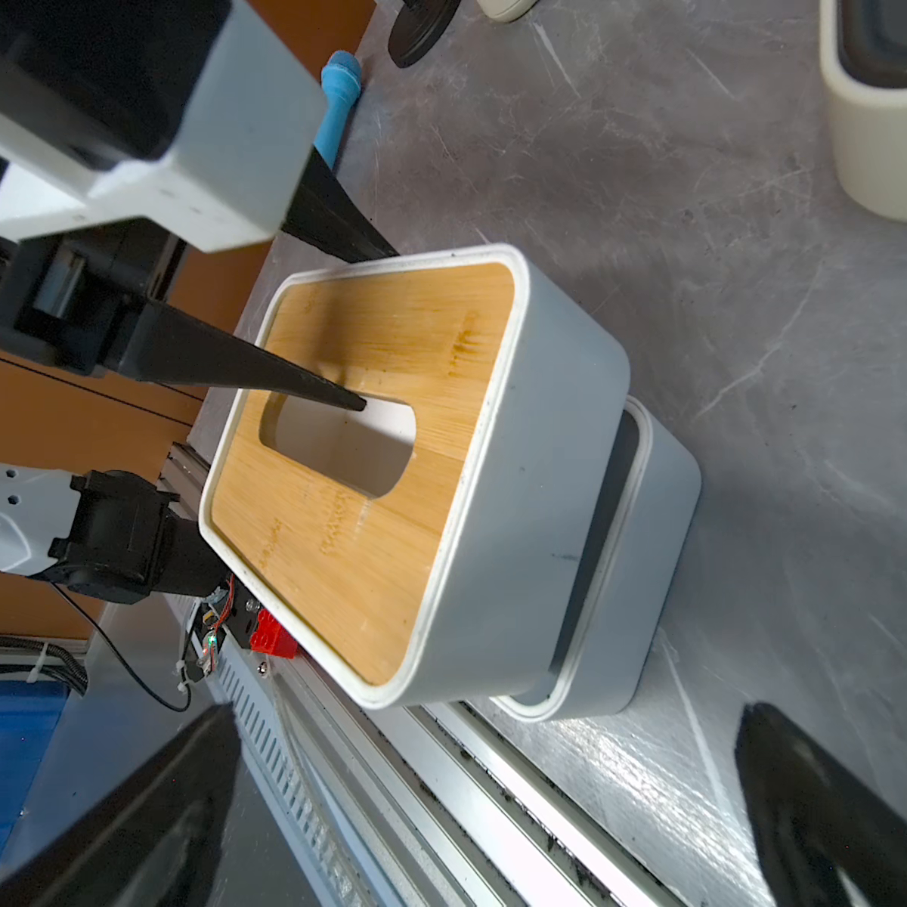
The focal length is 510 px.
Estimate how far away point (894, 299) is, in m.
0.209
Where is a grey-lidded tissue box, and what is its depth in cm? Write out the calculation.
Pixel: (634, 564)
Endpoints: (557, 719), (675, 438)
Span in the image = √((675 − 557)² + (719 − 438)²) = 305 px
Actual span ≈ 11.2 cm
Depth = focal length × actual span / span in the image = 510 × 11.2 / 305 = 18.7 cm
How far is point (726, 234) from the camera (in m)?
0.267
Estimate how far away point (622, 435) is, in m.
0.203
